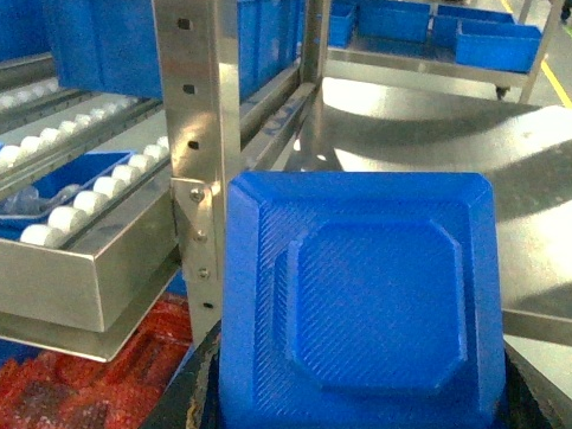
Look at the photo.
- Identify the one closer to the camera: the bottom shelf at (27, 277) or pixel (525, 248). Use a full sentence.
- Looking at the bottom shelf at (27, 277) and pixel (525, 248), the camera sits closer to the bottom shelf at (27, 277).
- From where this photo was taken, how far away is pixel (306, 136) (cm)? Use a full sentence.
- The range from the camera to pixel (306, 136) is 82.1 cm.
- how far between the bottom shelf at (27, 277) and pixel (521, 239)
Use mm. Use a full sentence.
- The actual distance between the bottom shelf at (27, 277) and pixel (521, 239) is close to 543 mm.
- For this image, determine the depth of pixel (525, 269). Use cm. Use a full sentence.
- Pixel (525, 269) is at a depth of 54.7 cm.
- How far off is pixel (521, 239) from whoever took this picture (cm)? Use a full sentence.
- The range from the camera to pixel (521, 239) is 59.5 cm.
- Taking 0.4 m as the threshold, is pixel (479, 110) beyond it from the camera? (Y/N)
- Y
